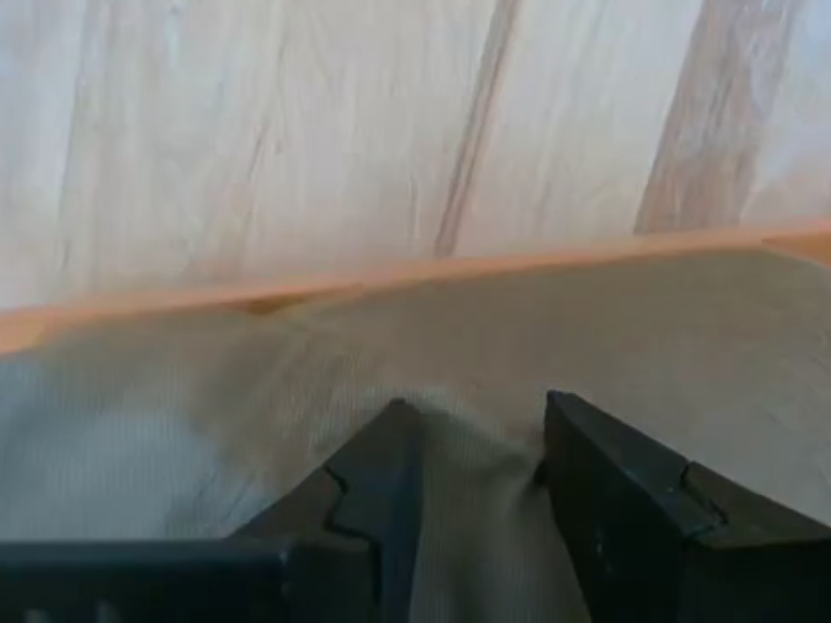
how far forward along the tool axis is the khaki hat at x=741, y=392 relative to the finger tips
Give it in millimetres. 8
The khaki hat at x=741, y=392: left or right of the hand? right
